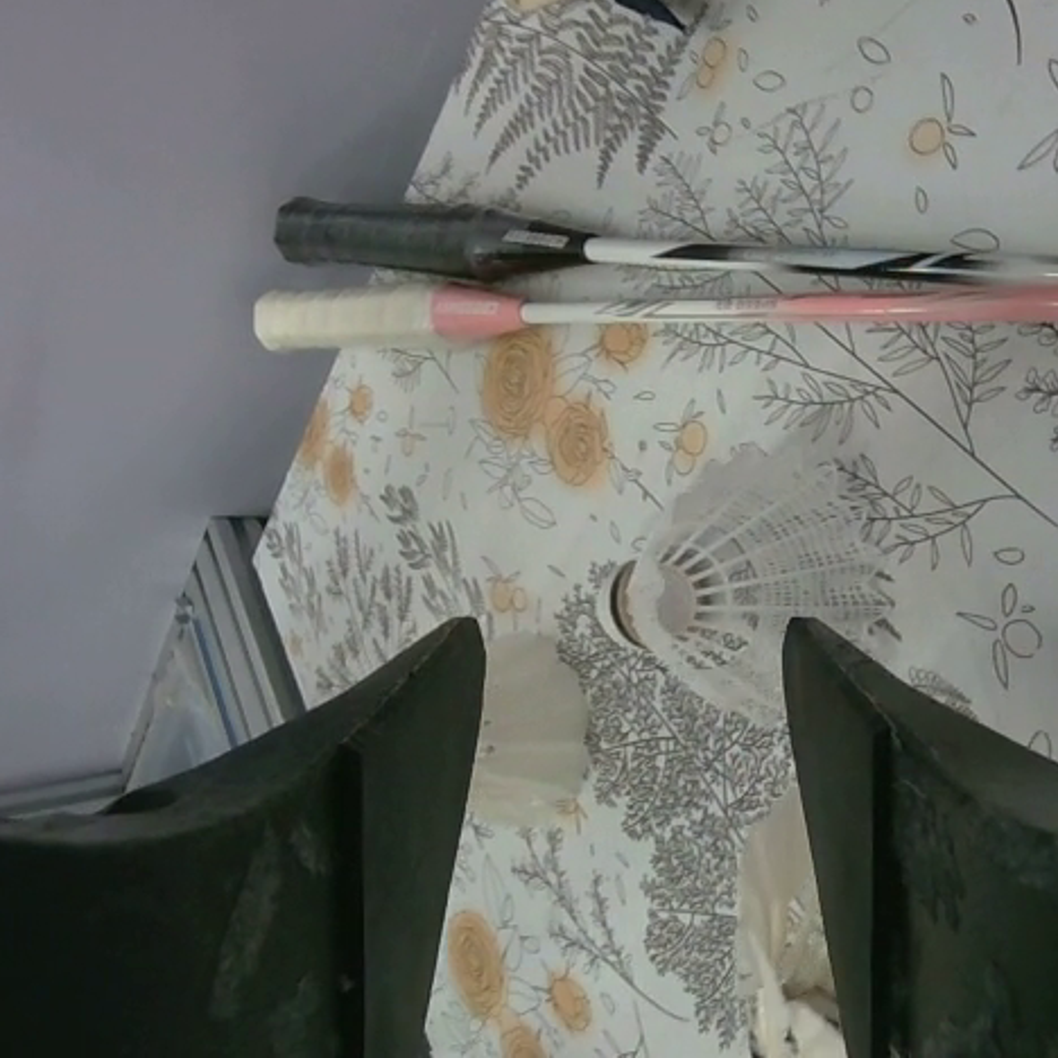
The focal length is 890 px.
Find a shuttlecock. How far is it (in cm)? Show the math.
Location: (530, 769)
Endpoints: (523, 823), (545, 639)
Size in the image = √((545 − 523)² + (823 − 639)²) = 185 px
Actual size ≈ 6.0 cm
Depth = focal length × actual size / size in the image = 890 × 6.0 / 185 = 28.9 cm
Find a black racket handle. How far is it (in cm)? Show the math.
Location: (451, 243)
Endpoints: (428, 271), (434, 206)
Size in the image = √((434 − 428)² + (271 − 206)²) = 65 px
Actual size ≈ 2.3 cm
Depth = focal length × actual size / size in the image = 890 × 2.3 / 65 = 31.5 cm
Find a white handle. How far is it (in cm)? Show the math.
Location: (385, 317)
Endpoints: (347, 291), (348, 347)
Size in the image = √((348 − 347)² + (347 − 291)²) = 56 px
Actual size ≈ 2.3 cm
Depth = focal length × actual size / size in the image = 890 × 2.3 / 56 = 36.6 cm
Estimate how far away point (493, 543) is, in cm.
32.6
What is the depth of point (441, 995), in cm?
35.2
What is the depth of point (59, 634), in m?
0.547
